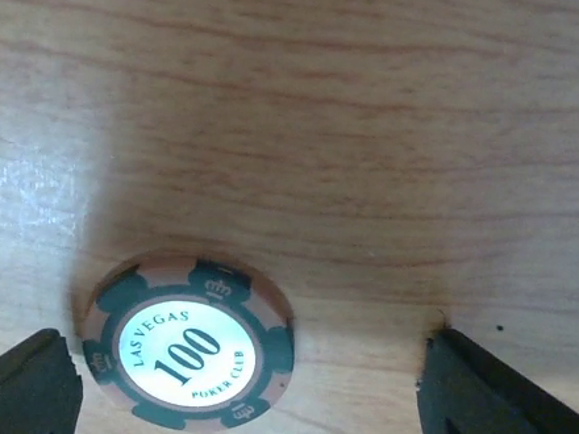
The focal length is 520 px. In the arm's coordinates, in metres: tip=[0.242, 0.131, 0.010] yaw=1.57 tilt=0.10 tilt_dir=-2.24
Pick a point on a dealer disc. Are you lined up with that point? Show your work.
Dealer disc: at (190, 333)
Where the gripper would land: (247, 356)
Error right in the picture ≈ -0.010 m
Error up in the picture ≈ 0.005 m
Picture right, in the arm's axes = (cos(yaw), sin(yaw)) = (cos(1.57), sin(1.57)) = (0.001, 1.000)
Picture up, in the arm's axes = (-sin(yaw), cos(yaw)) = (-1.000, 0.001)
Move = error right × picture right + error up × picture up = -0.010 × (0.001, 1.000) + 0.005 × (-1.000, 0.001) = (-0.005, -0.010) m
Goal = tip + move = (0.242, 0.131) + (-0.005, -0.010) = (0.237, 0.121) m
Length of the move = √((-0.005)² + (-0.010)²) = 0.011 m
Lined up (within 0.02 m)? 0.011 < 0.02, so yes
